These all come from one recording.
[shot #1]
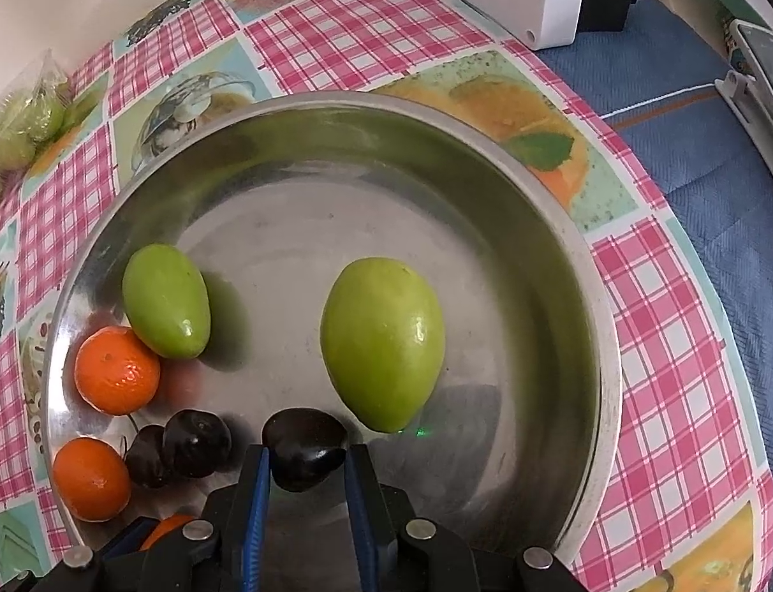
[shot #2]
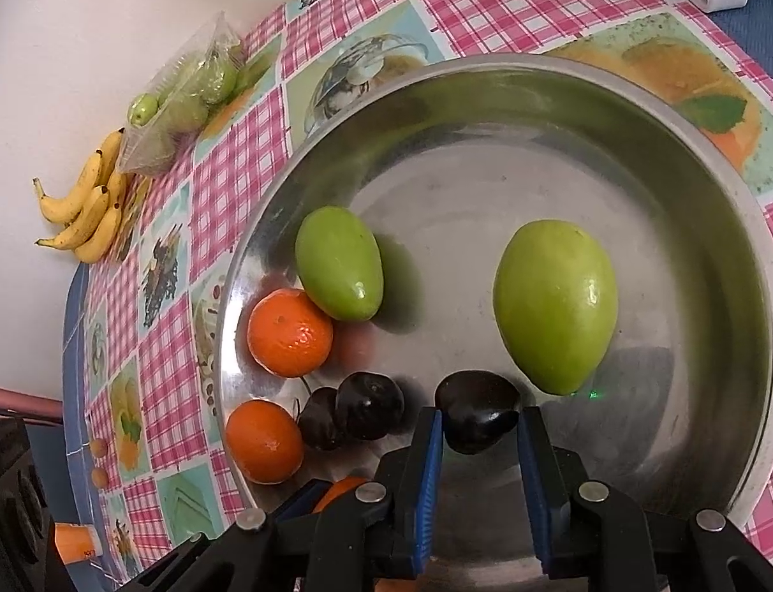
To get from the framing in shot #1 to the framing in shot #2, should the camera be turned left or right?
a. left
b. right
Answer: a. left
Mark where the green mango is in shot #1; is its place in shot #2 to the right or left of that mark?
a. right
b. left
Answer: a. right
